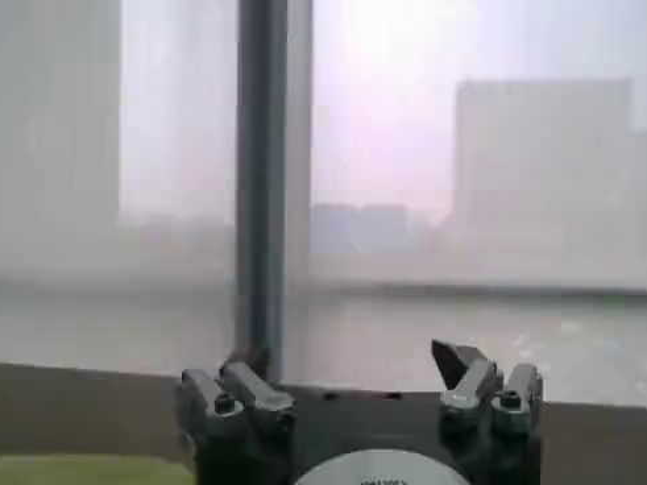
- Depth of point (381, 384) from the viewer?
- approximately 56 cm
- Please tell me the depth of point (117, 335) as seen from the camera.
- approximately 60 cm
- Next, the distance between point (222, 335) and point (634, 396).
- approximately 54 cm
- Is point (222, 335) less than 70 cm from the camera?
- yes
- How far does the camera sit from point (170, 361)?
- approximately 60 cm
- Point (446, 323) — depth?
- approximately 54 cm
